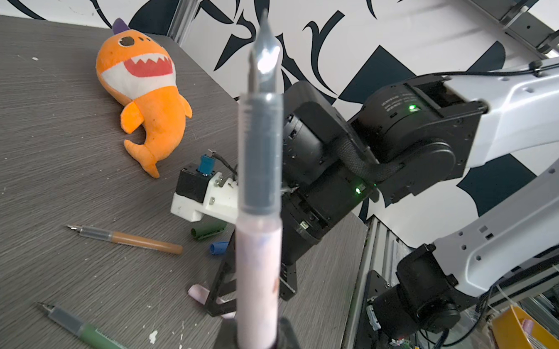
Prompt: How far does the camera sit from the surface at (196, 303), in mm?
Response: Approximately 303 mm.

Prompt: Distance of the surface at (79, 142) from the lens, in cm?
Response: Approximately 34.5 cm.

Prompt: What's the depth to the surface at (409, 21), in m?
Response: Approximately 0.603 m.

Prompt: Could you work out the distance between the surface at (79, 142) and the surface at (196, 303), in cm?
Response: Approximately 24.9 cm.

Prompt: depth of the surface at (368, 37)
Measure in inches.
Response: Approximately 25.1 in.

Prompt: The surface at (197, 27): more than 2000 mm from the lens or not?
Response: No.

